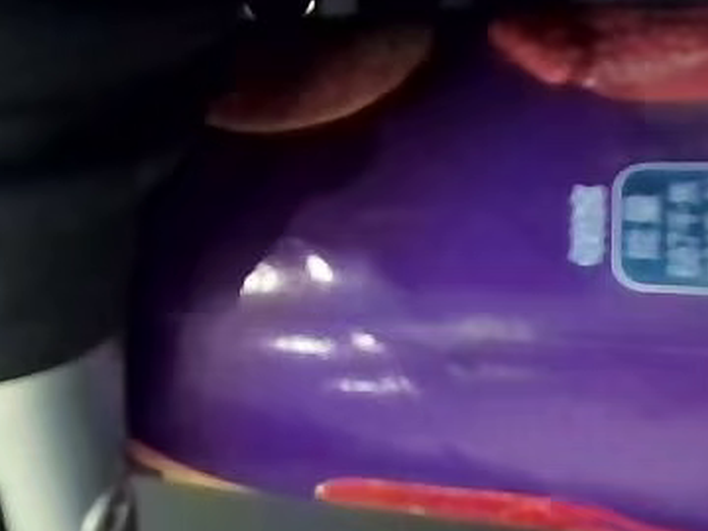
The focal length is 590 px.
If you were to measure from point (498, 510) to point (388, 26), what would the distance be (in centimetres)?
6.5

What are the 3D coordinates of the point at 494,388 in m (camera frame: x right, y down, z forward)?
(0.016, 0.014, 0.072)

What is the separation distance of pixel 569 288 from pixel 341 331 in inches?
1.02

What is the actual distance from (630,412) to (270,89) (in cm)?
5.8

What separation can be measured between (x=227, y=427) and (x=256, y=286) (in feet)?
0.067

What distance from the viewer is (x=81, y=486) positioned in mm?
72

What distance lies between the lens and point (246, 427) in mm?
79

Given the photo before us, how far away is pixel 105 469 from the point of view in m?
0.074

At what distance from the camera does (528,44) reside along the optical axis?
0.257 feet

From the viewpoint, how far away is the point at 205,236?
0.076 metres

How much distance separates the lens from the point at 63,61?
46mm

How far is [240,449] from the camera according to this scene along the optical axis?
0.080 meters

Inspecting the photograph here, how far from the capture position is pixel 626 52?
0.250 feet

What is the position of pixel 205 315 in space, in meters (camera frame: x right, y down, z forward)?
(-0.019, 0.006, 0.074)

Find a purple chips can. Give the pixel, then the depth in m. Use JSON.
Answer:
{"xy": [496, 339], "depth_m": 0.070}
